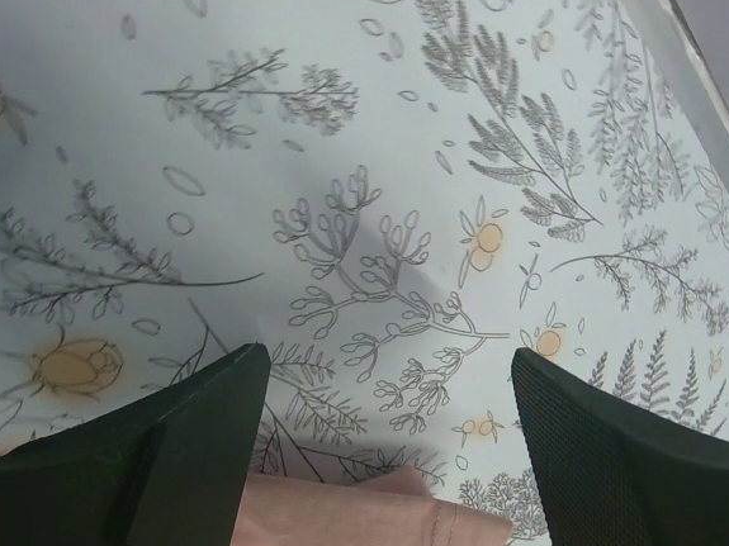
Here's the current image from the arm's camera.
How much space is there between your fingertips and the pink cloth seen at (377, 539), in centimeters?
The pink cloth seen at (377, 539) lies roughly 6.0 cm from the fingertips.

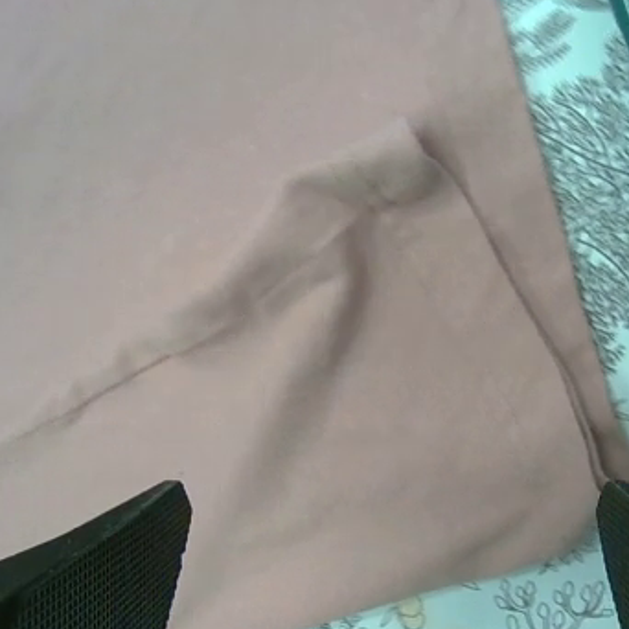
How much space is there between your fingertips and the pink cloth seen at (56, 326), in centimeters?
The pink cloth seen at (56, 326) lies roughly 20.3 cm from the fingertips.

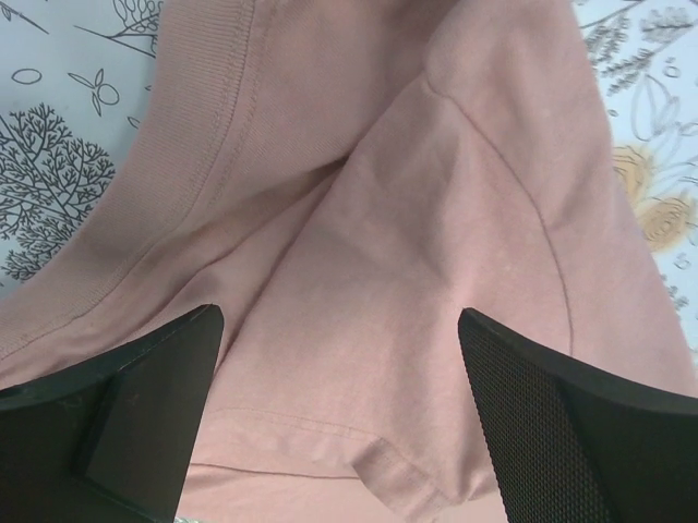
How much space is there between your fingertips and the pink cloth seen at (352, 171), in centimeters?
The pink cloth seen at (352, 171) lies roughly 5.0 cm from the fingertips.

